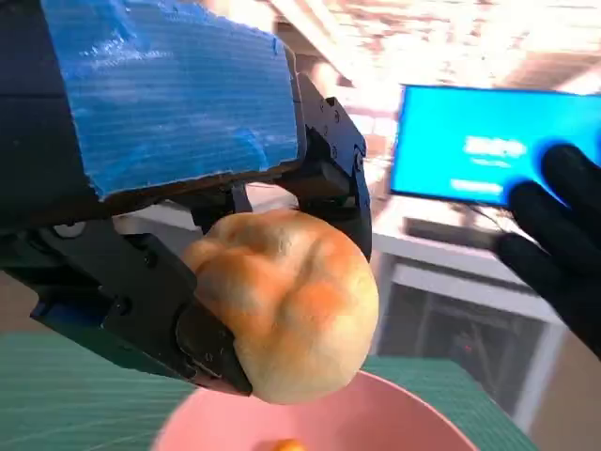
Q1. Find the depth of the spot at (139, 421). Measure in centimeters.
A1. 33.2 cm

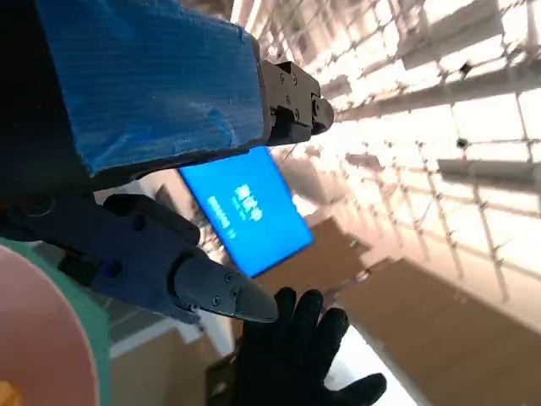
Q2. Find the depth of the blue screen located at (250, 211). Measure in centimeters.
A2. 129.5 cm

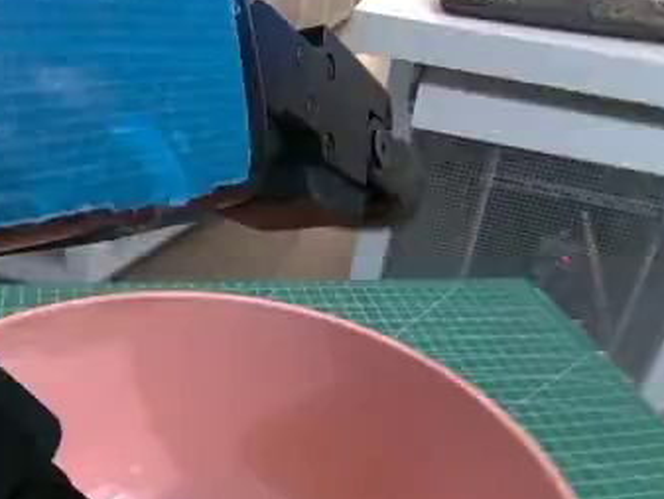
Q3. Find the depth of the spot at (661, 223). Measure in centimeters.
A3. 127.1 cm

